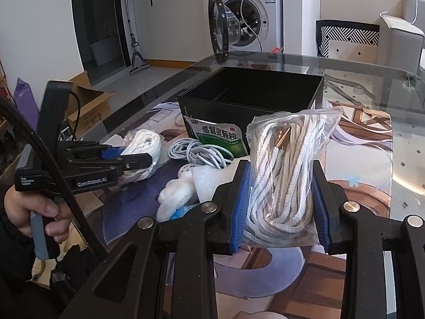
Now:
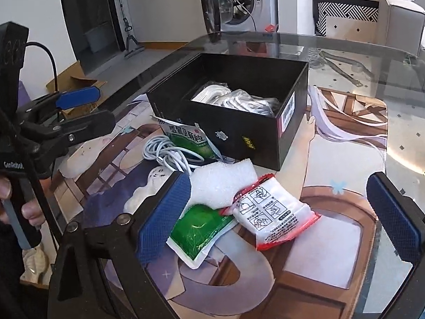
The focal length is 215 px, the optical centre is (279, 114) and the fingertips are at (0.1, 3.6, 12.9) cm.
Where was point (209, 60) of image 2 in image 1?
[231, 74]
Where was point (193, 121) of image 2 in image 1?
[227, 121]
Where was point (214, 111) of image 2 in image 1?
[246, 114]
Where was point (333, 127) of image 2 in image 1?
[345, 133]
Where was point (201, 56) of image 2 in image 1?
[225, 69]
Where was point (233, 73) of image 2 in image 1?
[254, 86]
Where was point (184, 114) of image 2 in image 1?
[217, 115]
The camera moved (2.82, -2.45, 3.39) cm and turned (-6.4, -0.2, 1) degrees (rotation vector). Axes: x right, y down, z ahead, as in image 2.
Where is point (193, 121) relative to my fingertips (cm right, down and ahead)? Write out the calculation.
Match in image 1: (227, 121)
Lens distortion: too large to triangulate
Depth ≈ 22.6 cm
Right of the camera ≈ -9.5 cm
Down from the camera ≈ 0.8 cm
Offset = (right, down, depth) - fingertips = (-9.5, 0.8, 22.6) - (0.1, 3.6, 12.9) = (-9.6, -2.8, 9.7) cm
Is that point where the fingertips would close? no
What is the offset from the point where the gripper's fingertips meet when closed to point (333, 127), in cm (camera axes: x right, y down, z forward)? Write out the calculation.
Match in image 1: (345, 133)
Lens distortion: small
Corrected for the turn = (345, 133) rotated by (6.4, 0.2, -1) degrees = (346, 108)
Shift in y = 108 - 127 = -19 px
Pixels from centre = 108 - 114 = -6 px
Depth = (focal length × move down - pixels from centre × move ahead) / shift = (215 × (-2.45) - (-6) × 3.39) / (-19) = (-526.75 - (-20.34)) / (-19) = -506.41 / (-19) = 26.7 cm
Right of the camera ≈ 7.0 cm
Down from the camera ≈ 1.6 cm
Offset = (right, down, depth) - fingertips = (7.0, 1.6, 26.7) - (0.1, 3.6, 12.9) = (6.9, -2.0, 13.8) cm
Is that point where the fingertips would close? no
